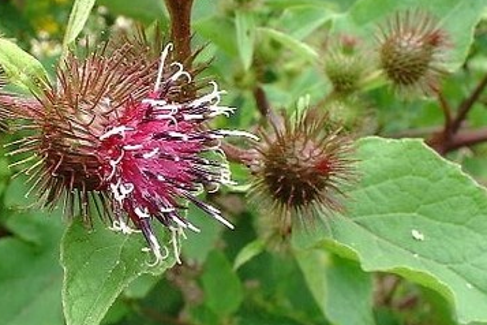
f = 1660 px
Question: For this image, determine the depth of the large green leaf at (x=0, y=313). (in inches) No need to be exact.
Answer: The camera is 16 in from the large green leaf at (x=0, y=313).

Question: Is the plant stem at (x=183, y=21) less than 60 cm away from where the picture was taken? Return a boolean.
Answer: True

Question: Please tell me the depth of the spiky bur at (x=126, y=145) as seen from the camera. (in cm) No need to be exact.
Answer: The camera is 29 cm from the spiky bur at (x=126, y=145).

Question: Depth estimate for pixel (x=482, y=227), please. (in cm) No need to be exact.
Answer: Maybe 36 cm.

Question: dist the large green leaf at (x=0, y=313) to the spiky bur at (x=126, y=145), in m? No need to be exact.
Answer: 0.13 m or so.

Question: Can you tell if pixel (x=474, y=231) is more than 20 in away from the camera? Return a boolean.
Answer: False

